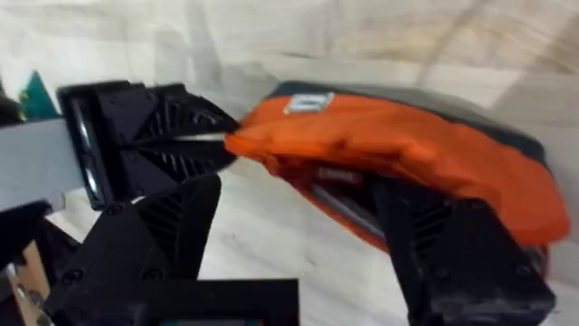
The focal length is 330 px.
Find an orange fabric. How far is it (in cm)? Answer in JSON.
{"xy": [376, 135], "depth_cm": 18.3}
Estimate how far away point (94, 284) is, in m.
0.104
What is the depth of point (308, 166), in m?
0.198
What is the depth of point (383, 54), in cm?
24.8
